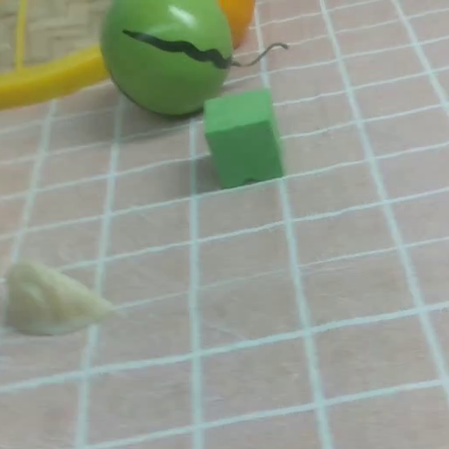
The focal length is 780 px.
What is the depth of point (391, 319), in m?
0.319
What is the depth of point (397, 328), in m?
0.315
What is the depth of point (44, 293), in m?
0.351
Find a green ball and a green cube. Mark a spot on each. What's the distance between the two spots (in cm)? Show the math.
Green ball: pixel (165, 35), depth ≈ 42.9 cm
Green cube: pixel (238, 118), depth ≈ 39.4 cm
Offset in the image plane ≈ 6.8 cm
Depth offset = 42.9 − 39.4 = 3.5 cm
Straight-line distance = √(offset in the image plane² + depth offset²) = √(6.8² + 3.5²) = 7.6 cm
